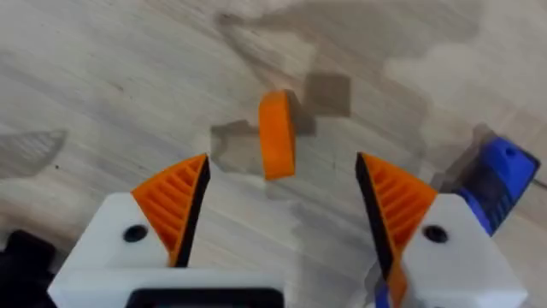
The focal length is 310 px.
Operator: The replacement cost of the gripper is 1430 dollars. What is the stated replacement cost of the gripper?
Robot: The stated replacement cost of the gripper is 1430 dollars.
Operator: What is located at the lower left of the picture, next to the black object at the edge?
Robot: It is a white gripper finger with a ribbed orange tip.
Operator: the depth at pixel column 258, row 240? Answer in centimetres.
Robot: around 32.5 cm
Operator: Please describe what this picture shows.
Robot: The picture shows a gripper with two orange-and-white fingers above a pale wood-grain surface, with a small orange object between the fingers and a blue object off to the right.
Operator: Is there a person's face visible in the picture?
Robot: No, there is no person's face visible in the picture.
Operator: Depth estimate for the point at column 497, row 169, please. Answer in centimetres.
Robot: around 25.3 cm
